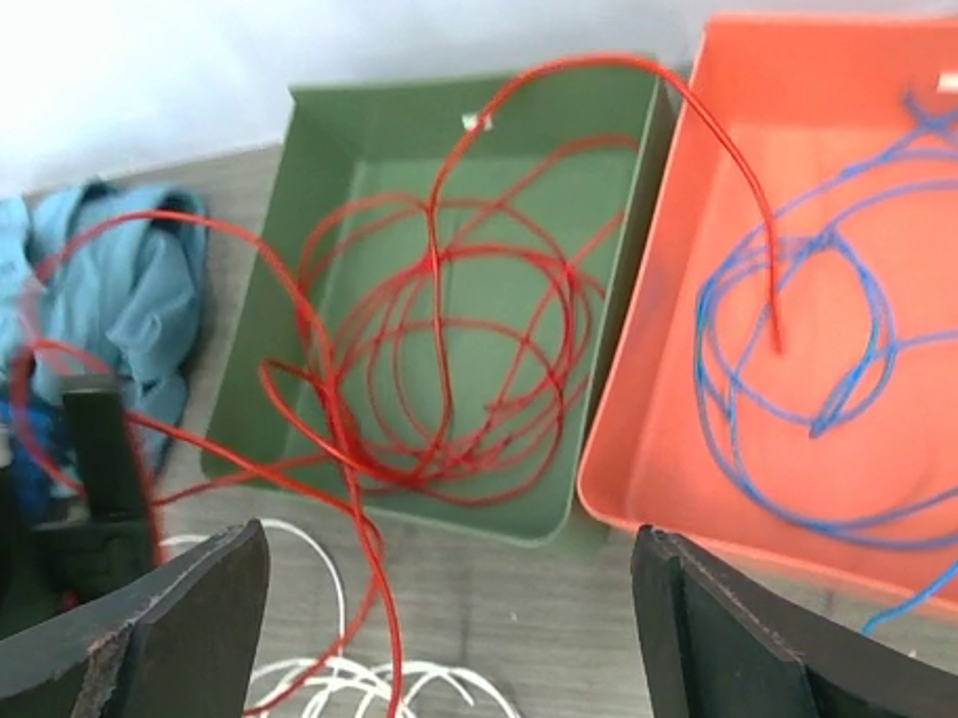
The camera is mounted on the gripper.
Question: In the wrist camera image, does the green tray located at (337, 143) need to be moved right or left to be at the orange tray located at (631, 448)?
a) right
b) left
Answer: a)

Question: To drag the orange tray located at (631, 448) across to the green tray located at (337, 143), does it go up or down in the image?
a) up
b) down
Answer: a)

